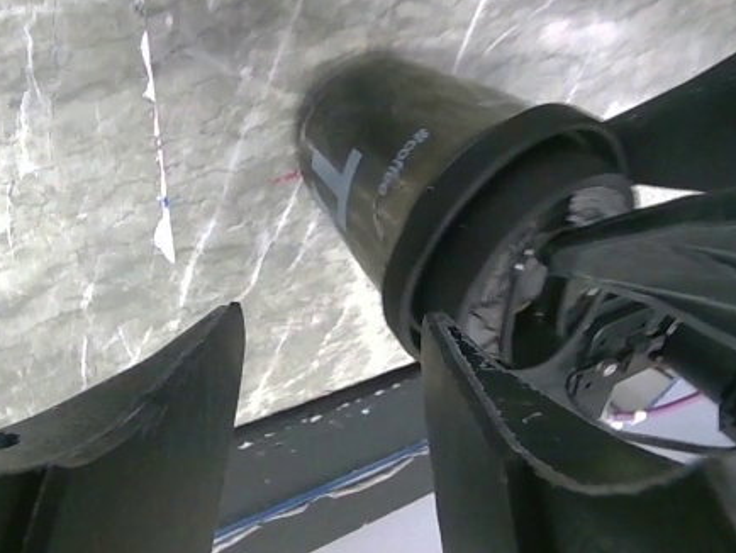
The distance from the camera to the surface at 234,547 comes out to 367 millimetres.
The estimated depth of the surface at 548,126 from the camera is 169 millimetres.
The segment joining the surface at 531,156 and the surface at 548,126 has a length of 9 millimetres.
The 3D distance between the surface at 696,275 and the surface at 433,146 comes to 78 millimetres.
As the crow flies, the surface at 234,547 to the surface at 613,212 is 282 millimetres.
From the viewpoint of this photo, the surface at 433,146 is 177 millimetres away.
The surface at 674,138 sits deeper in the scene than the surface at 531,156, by 26 millimetres.
